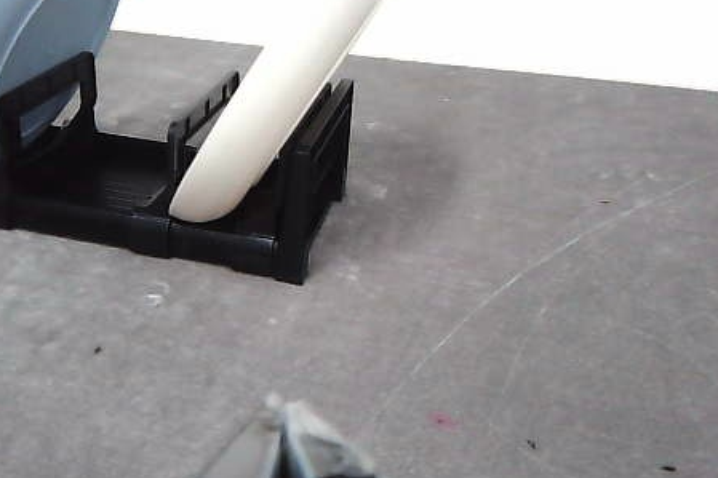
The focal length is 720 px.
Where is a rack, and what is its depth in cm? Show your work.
Location: (85, 183)
Opposite edges: (38, 231), (58, 64)
Span in the image = √((58 - 38)² + (231 - 64)²) = 168 px
Physical span ≈ 10.4 cm
Distance from the camera = focal length × physical span / span in the image = 720 × 10.4 / 168 = 44.6 cm
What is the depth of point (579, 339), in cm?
35.3
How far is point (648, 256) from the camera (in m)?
0.42
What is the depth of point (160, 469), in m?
0.28
